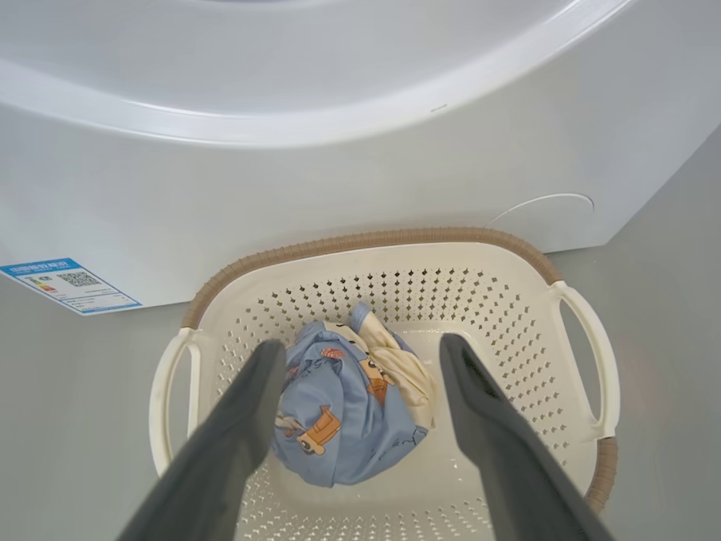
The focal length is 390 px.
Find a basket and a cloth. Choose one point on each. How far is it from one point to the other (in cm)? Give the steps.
Basket: at (464, 281), depth ≈ 34.0 cm
Cloth: at (347, 433), depth ≈ 29.3 cm
Gap in the image plane ≈ 15.2 cm
Depth gap = 34.0 − 29.3 = 4.7 cm
Distance = √(gap in the image plane² + depth gap²) = √(15.2² + 4.7²) = 15.9 cm
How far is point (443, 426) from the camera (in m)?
0.36
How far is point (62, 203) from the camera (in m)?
0.25
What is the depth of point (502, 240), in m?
0.29
